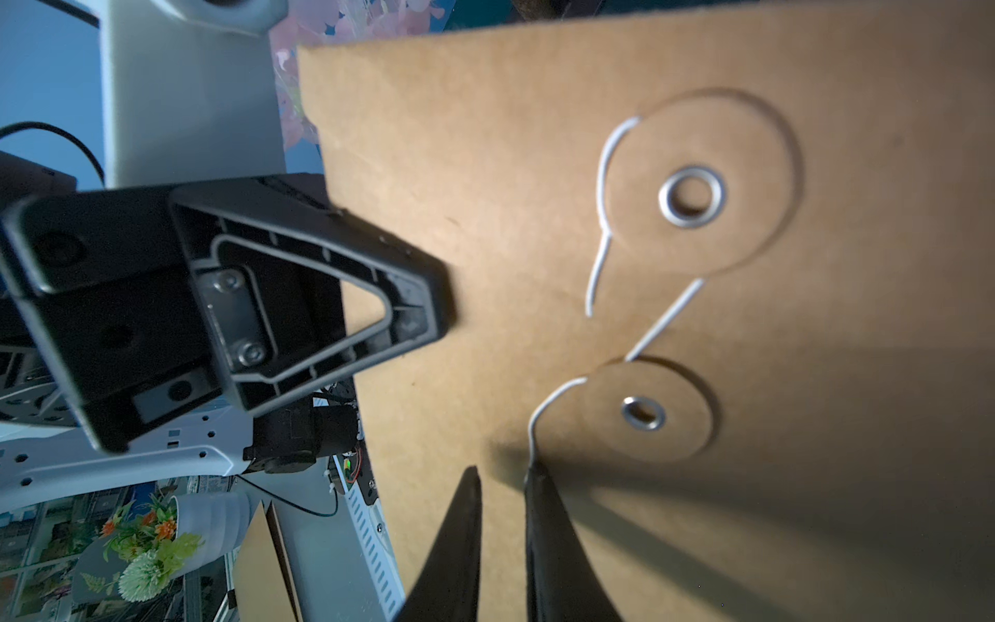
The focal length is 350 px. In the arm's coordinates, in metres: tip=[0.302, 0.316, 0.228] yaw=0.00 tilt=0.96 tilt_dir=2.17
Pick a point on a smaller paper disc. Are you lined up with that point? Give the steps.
Smaller paper disc: pixel (672, 425)
Going straight down, the gripper lands at: (500, 489)
Offset right in the image ≈ 0.047 m
Offset up in the image ≈ 0.018 m
Image right, in the arm's axes = (cos(yaw), sin(yaw)) = (cos(0.00), sin(0.00)) = (1.000, 0.000)
Image up, in the arm's axes = (-sin(yaw), cos(yaw)) = (0.000, 1.000)
Move = offset right * image right + offset up * image up = 0.047 * (1.000, 0.000) + 0.018 * (0.000, 1.000) = (0.047, 0.018) m
New position = tip + move = (0.302, 0.316) + (0.047, 0.018) = (0.349, 0.334) m
Length of the move = sqrt(0.047^2 + 0.018^2) = 0.050 m
Lined up (within 0.02 m)? 0.050 >= 0.02, so no
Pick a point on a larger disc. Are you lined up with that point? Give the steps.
Larger disc: pixel (695, 161)
Going straight down, the gripper lands at: (500, 489)
Offset right in the image ≈ 0.060 m
Offset up in the image ≈ 0.054 m
Image right, in the arm's axes = (cos(yaw), sin(yaw)) = (cos(0.00), sin(0.00)) = (1.000, 0.000)
Image up, in the arm's axes = (-sin(yaw), cos(yaw)) = (0.000, 1.000)
Move = offset right * image right + offset up * image up = 0.060 * (1.000, 0.000) + 0.054 * (0.000, 1.000) = (0.060, 0.054) m
New position = tip + move = (0.302, 0.316) + (0.060, 0.054) = (0.362, 0.370) m
Length of the move = sqrt(0.060^2 + 0.054^2) = 0.081 m
Lined up (within 0.02 m)? 0.081 >= 0.02, so no
